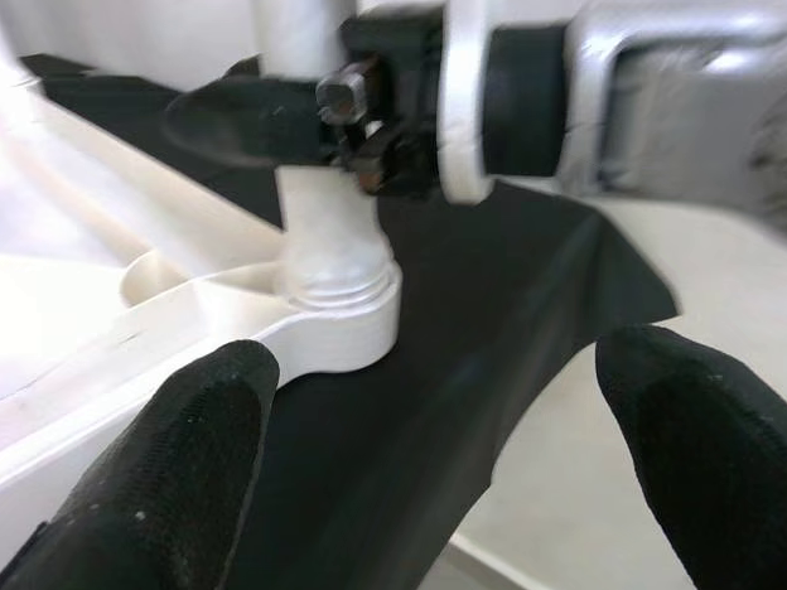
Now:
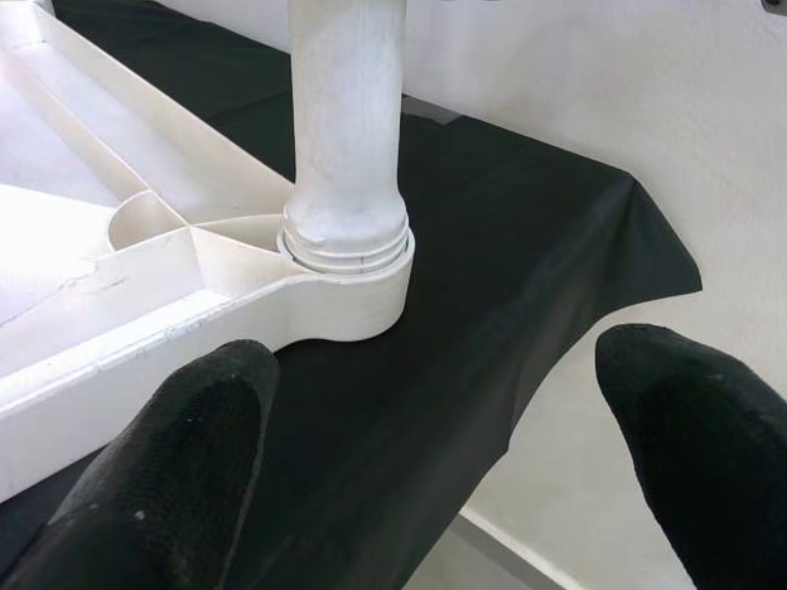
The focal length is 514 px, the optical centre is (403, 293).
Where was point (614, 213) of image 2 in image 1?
[588, 246]
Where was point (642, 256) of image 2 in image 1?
[616, 285]
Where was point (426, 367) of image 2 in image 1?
[411, 396]
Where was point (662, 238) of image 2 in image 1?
[634, 269]
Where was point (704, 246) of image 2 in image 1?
[674, 275]
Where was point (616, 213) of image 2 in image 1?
[589, 246]
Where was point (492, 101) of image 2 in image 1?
hidden
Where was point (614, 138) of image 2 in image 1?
hidden
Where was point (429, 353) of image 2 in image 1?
[413, 383]
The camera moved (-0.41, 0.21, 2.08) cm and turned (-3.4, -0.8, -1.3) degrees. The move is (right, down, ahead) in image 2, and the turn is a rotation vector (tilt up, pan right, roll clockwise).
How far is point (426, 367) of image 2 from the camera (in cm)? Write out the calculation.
In image 1: (411, 396)
Lens distortion: small
With the camera's turn undone = (411, 396) rotated by (3.4, 0.8, 1.3) degrees = (416, 365)
Parallax in x = 416 - 426 = -10 px
Pixels from centre = 416 - 403 = 13 px
Depth = (focal length * move right - pixels from centre * move ahead) / parallax = (514 * (-0.41) - 13 * 2.08) / (-10) = (-210.74 - 27.04) / (-10) = -237.78 / (-10) = 23.8 cm
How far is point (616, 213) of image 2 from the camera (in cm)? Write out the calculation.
In image 1: (589, 246)
Lens distortion: small
With the camera's turn undone = (589, 246) rotated by (3.4, 0.8, 1.3) degrees = (600, 219)
Parallax in x = 600 - 616 = -16 px
Pixels from centre = 600 - 403 = 197 px
Depth = (focal length * move right - pixels from centre * move ahead) / parallax = (514 * (-0.41) - 197 * 2.08) / (-16) = (-210.74 - 409.76) / (-16) = -620.5 / (-16) = 38.8 cm
